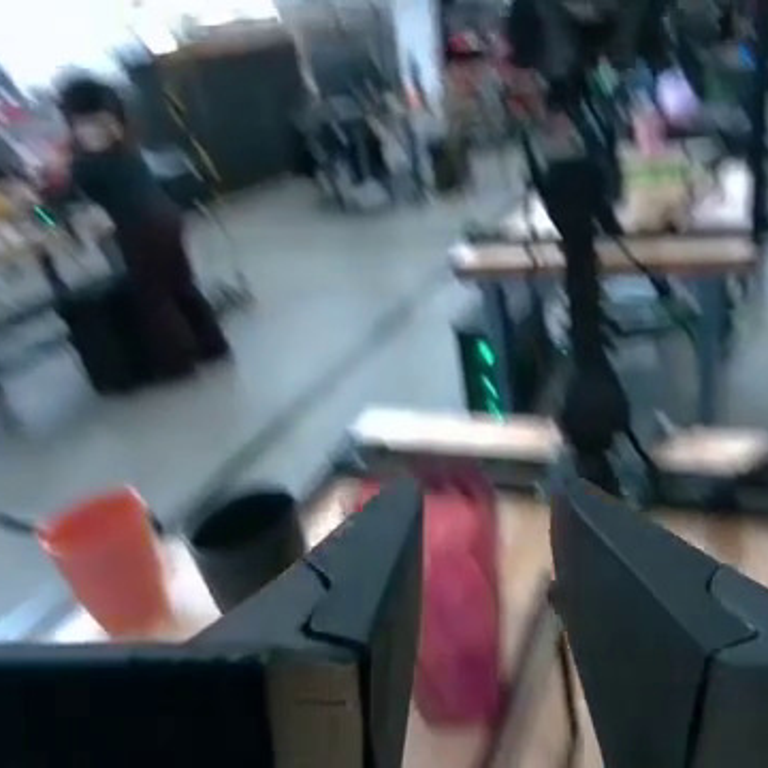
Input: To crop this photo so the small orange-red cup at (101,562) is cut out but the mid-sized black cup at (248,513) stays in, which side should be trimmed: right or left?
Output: left
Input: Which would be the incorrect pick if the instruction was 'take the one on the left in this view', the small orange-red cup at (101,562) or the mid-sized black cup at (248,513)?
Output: the mid-sized black cup
